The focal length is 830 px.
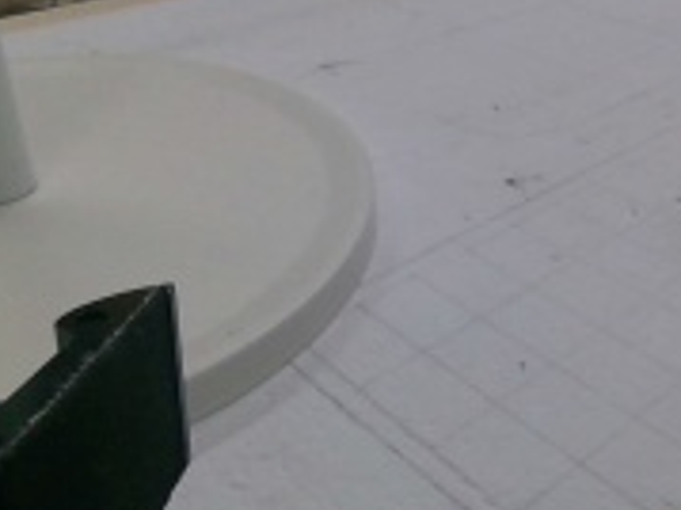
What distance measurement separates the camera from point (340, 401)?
0.601 ft

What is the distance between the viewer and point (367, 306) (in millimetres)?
213

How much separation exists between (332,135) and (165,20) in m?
0.171

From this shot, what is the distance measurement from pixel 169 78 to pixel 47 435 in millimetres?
254

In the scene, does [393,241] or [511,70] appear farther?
[511,70]

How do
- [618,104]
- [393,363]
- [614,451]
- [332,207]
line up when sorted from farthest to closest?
1. [618,104]
2. [332,207]
3. [393,363]
4. [614,451]

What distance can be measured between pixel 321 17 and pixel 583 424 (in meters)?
0.286

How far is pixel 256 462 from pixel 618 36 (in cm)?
29.9

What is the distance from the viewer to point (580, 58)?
0.359m

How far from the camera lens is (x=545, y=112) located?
31.1cm

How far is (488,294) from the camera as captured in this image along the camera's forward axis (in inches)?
8.46

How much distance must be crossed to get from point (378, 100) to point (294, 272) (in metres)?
0.133

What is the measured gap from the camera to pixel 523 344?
0.198m

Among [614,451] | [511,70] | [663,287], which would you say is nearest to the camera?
[614,451]

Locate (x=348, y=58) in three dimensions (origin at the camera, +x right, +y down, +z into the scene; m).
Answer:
(0.004, -0.084, 0.362)

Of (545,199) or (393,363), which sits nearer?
(393,363)

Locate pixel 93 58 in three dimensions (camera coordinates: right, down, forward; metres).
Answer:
(-0.093, -0.074, 0.328)

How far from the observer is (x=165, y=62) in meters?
0.323

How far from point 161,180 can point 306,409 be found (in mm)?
98

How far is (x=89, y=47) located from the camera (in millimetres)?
379

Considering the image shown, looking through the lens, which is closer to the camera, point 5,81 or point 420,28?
point 5,81

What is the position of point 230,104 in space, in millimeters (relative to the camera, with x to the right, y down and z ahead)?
(-37, -52, 295)

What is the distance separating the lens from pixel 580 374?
18.7cm
